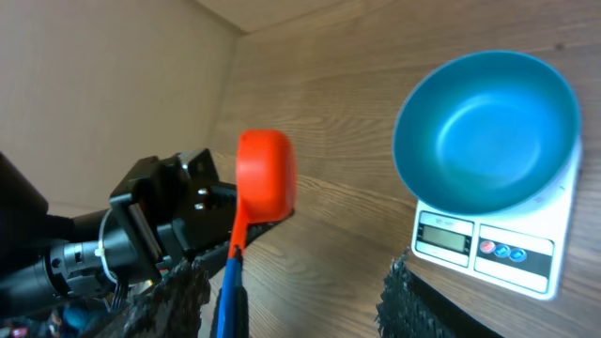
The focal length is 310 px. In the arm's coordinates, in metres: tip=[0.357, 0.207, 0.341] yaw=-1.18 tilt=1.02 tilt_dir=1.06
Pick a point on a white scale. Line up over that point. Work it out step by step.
White scale: at (503, 247)
Spot straight below the gripper: (521, 269)
Gap right in the image ≈ -0.012 m
Gap up in the image ≈ 0.022 m
Image right, in the arm's axes = (cos(yaw), sin(yaw)) = (cos(-1.18), sin(-1.18)) = (0.381, -0.925)
Image up, in the arm's axes = (-sin(yaw), cos(yaw)) = (0.925, 0.381)
Move = gap right * image right + gap up * image up = -0.012 * (0.381, -0.925) + 0.022 * (0.925, 0.381) = (0.016, 0.019) m
New position = tip + move = (0.357, 0.207) + (0.016, 0.019) = (0.373, 0.226) m
Distance to move = sqrt(0.016^2 + 0.019^2) = 0.025 m
Lined up to begin with (within 0.02 m)? 0.025 >= 0.02, so no
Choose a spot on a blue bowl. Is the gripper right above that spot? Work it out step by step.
Blue bowl: at (486, 128)
Spot straight below the gripper: (521, 269)
Gap right in the image ≈ -0.003 m
Gap up in the image ≈ 0.154 m
Image right, in the arm's axes = (cos(yaw), sin(yaw)) = (cos(-1.18), sin(-1.18)) = (0.381, -0.925)
Image up, in the arm's axes = (-sin(yaw), cos(yaw)) = (0.925, 0.381)
Move = gap right * image right + gap up * image up = -0.003 * (0.381, -0.925) + 0.154 * (0.925, 0.381) = (0.141, 0.061) m
New position = tip + move = (0.357, 0.207) + (0.141, 0.061) = (0.498, 0.268) m
Distance to move = sqrt(0.141^2 + 0.061^2) = 0.154 m
Lined up (within 0.02 m)? 0.154 >= 0.02, so no
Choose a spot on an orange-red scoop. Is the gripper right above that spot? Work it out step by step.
Orange-red scoop: at (266, 164)
Spot straight below the gripper: (521, 269)
Gap right in the image ≈ -0.064 m
Gap up in the image ≈ 0.060 m
Image right, in the arm's axes = (cos(yaw), sin(yaw)) = (cos(-1.18), sin(-1.18)) = (0.381, -0.925)
Image up, in the arm's axes = (-sin(yaw), cos(yaw)) = (0.925, 0.381)
Move = gap right * image right + gap up * image up = -0.064 * (0.381, -0.925) + 0.060 * (0.925, 0.381) = (0.031, 0.082) m
New position = tip + move = (0.357, 0.207) + (0.031, 0.082) = (0.388, 0.289) m
Distance to move = sqrt(0.031^2 + 0.082^2) = 0.088 m
Lined up (within 0.02 m)? 0.088 >= 0.02, so no
